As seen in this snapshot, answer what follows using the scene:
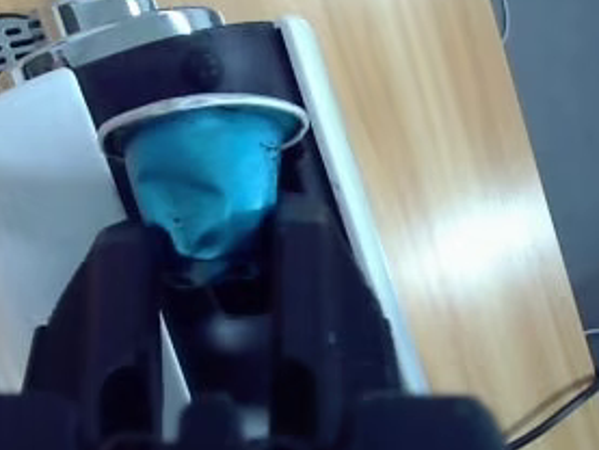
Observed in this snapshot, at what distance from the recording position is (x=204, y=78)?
5.07 inches

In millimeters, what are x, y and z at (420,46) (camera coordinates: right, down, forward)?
(81, -122, 463)

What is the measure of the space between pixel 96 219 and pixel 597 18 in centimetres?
199.7

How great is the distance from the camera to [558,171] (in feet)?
5.69

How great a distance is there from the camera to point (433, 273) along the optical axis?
45.4 centimetres

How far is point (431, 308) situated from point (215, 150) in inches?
14.02

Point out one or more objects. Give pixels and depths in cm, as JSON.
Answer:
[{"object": "blue capsule", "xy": [202, 187], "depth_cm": 11.5}]

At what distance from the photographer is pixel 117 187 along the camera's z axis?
0.388 ft

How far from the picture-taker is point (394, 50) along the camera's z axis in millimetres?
450

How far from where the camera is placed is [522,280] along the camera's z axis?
49.9 centimetres

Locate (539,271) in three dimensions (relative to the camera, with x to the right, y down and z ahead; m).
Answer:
(0.178, 0.036, 0.510)

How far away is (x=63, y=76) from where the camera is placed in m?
0.12

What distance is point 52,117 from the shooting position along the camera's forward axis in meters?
0.12
